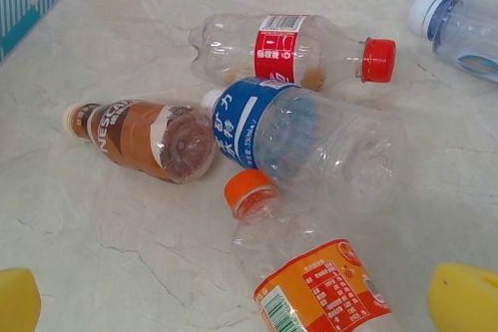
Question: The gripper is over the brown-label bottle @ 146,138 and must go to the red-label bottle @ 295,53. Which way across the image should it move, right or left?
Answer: right

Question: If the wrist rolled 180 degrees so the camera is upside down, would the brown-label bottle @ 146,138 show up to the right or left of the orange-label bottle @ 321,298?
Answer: right

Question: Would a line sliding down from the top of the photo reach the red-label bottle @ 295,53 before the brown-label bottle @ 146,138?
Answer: yes

